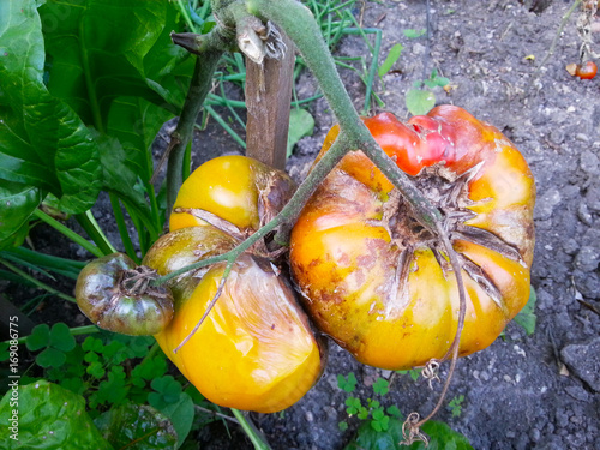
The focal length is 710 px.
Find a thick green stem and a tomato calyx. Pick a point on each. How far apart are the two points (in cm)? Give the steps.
Thick green stem: at (281, 216), depth ≈ 28.9 cm
Tomato calyx: at (454, 225), depth ≈ 30.3 cm
Difference in the image plane ≈ 7.3 cm
Depth difference = 30.3 - 28.9 = 1.4 cm
Total distance = √(difference in the image plane² + depth difference²) = √(7.3² + 1.4²) = 7.4 cm
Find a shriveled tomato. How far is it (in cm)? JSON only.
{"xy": [403, 257], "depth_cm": 29.1}
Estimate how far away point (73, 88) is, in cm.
36.7
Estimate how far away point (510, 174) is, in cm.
30.6
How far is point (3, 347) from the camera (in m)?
0.397
